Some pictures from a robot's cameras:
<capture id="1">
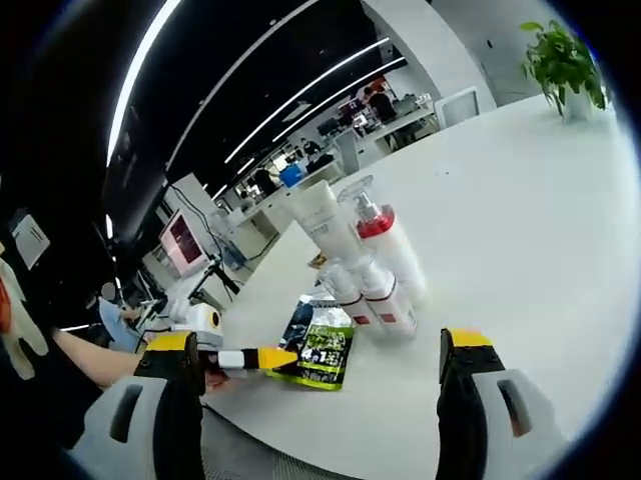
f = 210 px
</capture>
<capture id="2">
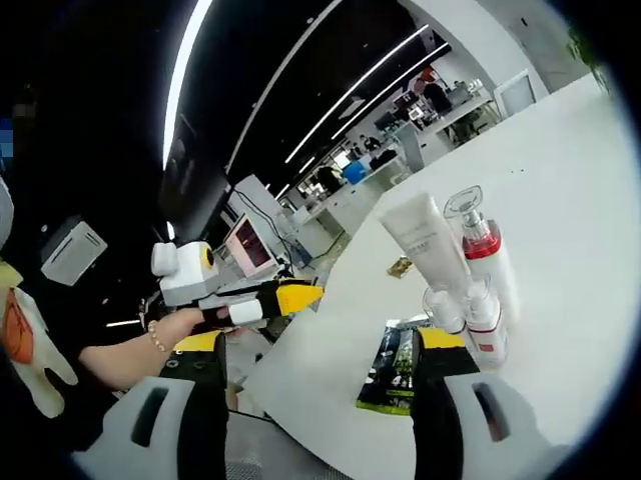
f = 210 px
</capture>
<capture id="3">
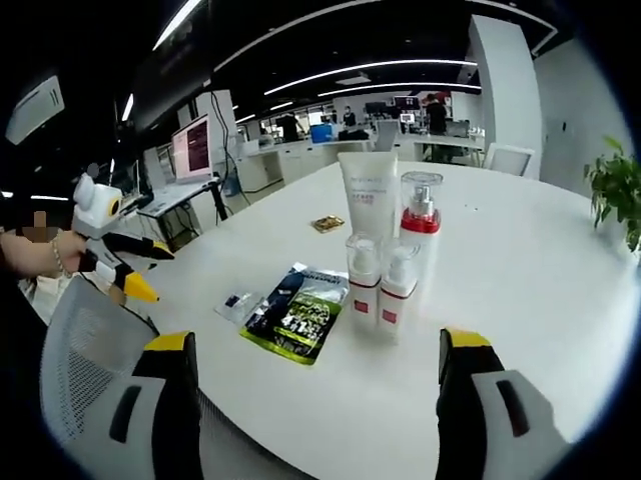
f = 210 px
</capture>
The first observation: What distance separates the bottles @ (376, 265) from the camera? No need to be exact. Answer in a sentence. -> The camera is separated from the bottles @ (376, 265) by 0.2 m.
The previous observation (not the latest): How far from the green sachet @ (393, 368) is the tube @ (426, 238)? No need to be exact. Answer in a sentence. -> The distance from the tube @ (426, 238) to the green sachet @ (393, 368) is 0.2 m.
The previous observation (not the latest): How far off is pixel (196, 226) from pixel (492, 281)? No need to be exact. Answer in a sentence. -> distance from pixel (492, 281) to pixel (196, 226) is roughly 0.9 m
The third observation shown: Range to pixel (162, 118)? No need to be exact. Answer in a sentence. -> The depth of pixel (162, 118) is 0.5 m.
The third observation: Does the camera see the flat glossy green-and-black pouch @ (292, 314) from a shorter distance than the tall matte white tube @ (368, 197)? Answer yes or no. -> No
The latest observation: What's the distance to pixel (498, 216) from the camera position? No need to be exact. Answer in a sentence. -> The depth of pixel (498, 216) is 0.4 m.
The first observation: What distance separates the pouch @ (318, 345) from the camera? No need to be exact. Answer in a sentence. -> The distance from the camera to the pouch @ (318, 345) is 0.3 m.
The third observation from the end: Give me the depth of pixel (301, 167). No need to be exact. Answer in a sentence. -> In camera coordinates, pixel (301, 167) has a depth of 3.0 m.
